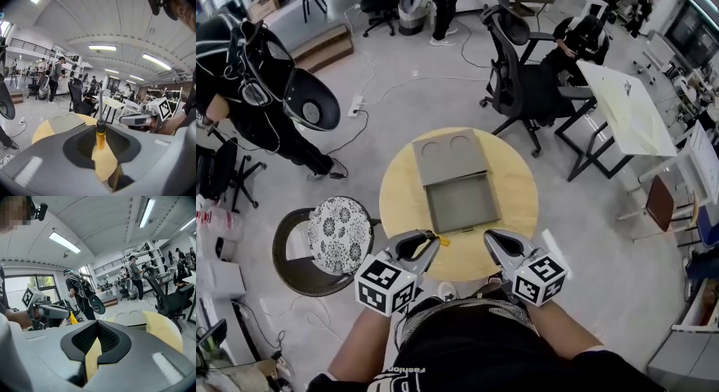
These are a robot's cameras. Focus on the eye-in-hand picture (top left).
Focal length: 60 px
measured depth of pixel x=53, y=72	5.0 feet
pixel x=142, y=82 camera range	16.0 feet
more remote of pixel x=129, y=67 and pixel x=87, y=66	pixel x=87, y=66
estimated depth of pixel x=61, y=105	6.4 feet
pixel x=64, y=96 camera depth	9.1 feet
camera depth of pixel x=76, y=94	3.2 feet
